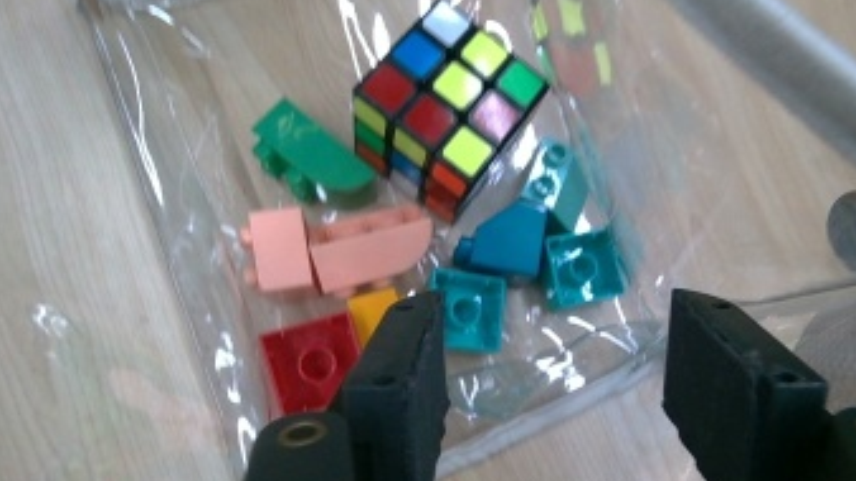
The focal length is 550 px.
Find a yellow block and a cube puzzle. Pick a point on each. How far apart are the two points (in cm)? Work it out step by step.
Yellow block: pixel (368, 299), depth ≈ 21.3 cm
Cube puzzle: pixel (446, 99), depth ≈ 20.5 cm
Gap in the image plane ≈ 8.1 cm
Depth gap = 21.3 - 20.5 = 0.8 cm
Distance = sqrt(gap in the image plane^2 + depth gap^2) = sqrt(8.1^2 + 0.8^2) = 8.1 cm
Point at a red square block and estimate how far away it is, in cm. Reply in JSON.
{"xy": [312, 350], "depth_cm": 21.1}
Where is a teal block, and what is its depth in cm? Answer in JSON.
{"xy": [558, 188], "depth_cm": 24.2}
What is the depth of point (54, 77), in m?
0.227
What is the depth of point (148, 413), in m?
0.218
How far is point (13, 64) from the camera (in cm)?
22.5
